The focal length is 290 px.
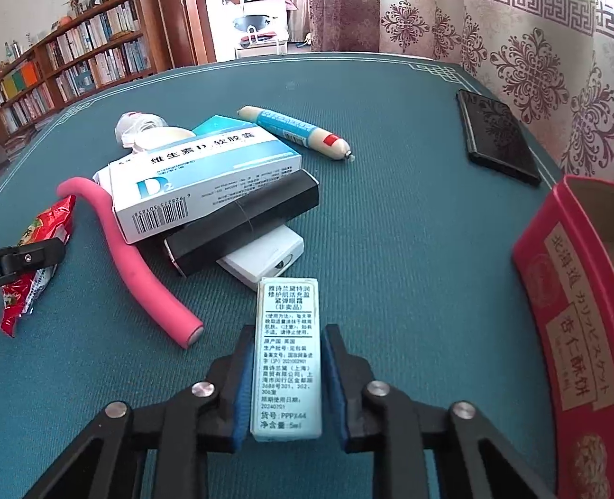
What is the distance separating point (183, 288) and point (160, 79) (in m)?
0.433

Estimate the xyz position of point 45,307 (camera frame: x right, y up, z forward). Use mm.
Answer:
(-183, -39, 140)

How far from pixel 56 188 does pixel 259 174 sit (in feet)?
0.840

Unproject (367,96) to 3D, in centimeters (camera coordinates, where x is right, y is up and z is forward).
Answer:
(6.9, 17.1, 29.0)

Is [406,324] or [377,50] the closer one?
[406,324]

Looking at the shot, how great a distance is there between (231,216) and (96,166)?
22.3cm

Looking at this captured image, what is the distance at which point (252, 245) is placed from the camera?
14.7cm

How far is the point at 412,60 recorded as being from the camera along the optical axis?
394mm

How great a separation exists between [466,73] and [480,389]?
485mm

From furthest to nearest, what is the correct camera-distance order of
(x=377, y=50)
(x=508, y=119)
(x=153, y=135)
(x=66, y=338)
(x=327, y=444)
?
1. (x=377, y=50)
2. (x=508, y=119)
3. (x=153, y=135)
4. (x=66, y=338)
5. (x=327, y=444)

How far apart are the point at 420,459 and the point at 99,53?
6.540 feet

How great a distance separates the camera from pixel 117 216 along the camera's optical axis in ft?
0.401

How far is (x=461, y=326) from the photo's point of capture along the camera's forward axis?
13.0 centimetres

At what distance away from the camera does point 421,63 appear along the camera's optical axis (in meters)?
0.385

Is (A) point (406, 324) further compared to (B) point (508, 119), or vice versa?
(B) point (508, 119)

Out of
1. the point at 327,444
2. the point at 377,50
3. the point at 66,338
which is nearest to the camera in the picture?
the point at 327,444

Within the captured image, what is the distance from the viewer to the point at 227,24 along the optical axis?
252.1 cm

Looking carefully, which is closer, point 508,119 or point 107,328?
point 107,328

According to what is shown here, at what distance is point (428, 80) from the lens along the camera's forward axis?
0.333 m

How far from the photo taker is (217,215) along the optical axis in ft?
0.446

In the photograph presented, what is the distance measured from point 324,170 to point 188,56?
1.754 m

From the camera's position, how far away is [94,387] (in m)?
0.111

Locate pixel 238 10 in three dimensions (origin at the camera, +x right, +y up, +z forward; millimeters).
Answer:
(-901, 3437, 3053)
